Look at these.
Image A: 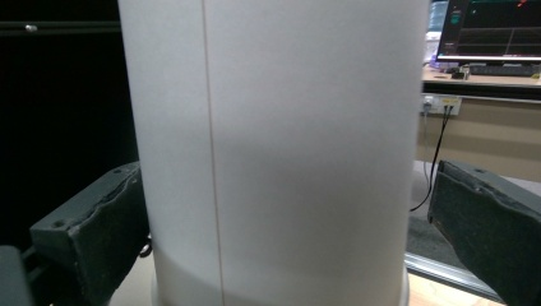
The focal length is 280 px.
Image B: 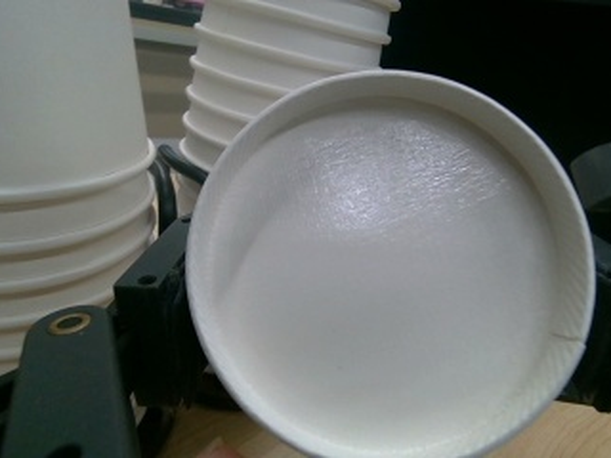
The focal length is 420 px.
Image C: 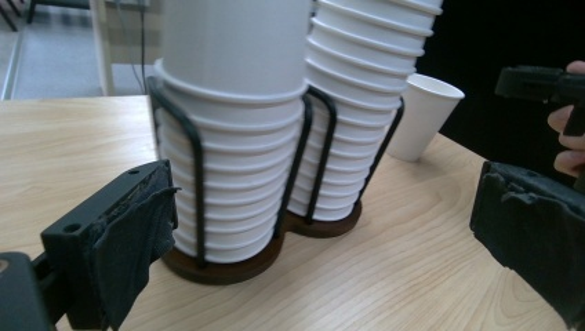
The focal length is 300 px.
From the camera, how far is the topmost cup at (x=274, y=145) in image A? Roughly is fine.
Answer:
5 cm.
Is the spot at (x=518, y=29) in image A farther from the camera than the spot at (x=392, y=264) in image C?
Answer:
Yep.
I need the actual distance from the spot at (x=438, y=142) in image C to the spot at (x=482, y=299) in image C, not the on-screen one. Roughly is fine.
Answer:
33 cm.
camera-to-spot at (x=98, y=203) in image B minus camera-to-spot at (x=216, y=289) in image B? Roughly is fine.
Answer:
5 cm.
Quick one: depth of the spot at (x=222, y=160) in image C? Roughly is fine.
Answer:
16 cm.
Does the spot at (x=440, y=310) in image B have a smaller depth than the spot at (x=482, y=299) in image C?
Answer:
Yep.
